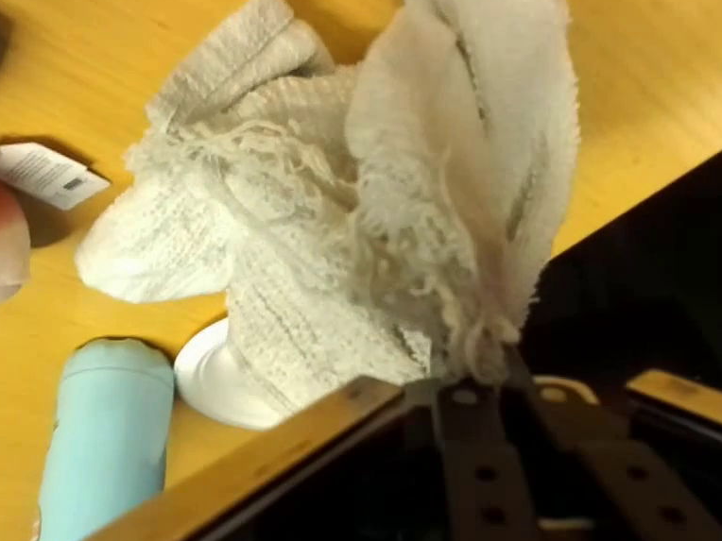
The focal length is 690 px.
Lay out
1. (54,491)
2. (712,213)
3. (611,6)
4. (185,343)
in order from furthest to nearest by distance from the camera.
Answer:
(712,213)
(185,343)
(54,491)
(611,6)

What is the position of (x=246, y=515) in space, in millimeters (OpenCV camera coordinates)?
(-16, 33, 92)

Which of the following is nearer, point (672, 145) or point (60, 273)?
point (672, 145)

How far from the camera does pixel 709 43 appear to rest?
29.6 cm

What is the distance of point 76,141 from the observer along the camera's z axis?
31.0 centimetres

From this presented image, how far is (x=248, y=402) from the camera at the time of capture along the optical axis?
1.641 feet

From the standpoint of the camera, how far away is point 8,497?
0.641 meters

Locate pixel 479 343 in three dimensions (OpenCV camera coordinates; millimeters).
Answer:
(23, 14, 137)

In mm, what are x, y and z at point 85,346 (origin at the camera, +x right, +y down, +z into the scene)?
(-174, 48, 436)

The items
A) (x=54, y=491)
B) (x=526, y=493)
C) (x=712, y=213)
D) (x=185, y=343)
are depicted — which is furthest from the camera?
(x=712, y=213)

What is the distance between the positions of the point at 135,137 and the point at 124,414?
18.0cm

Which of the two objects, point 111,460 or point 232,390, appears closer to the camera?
point 111,460

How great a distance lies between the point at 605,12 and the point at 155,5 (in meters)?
0.174

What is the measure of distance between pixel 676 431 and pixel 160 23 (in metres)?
0.234

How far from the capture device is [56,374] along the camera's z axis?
46.9 centimetres

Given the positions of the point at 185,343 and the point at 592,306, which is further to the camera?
the point at 592,306

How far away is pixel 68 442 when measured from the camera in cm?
39.3

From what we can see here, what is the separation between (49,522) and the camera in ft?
1.203

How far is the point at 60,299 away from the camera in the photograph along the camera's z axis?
1.321ft

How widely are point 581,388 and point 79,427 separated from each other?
34.2 centimetres

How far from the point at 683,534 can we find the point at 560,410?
42mm

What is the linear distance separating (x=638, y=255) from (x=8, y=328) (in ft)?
3.442

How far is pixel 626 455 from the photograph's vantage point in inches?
3.94
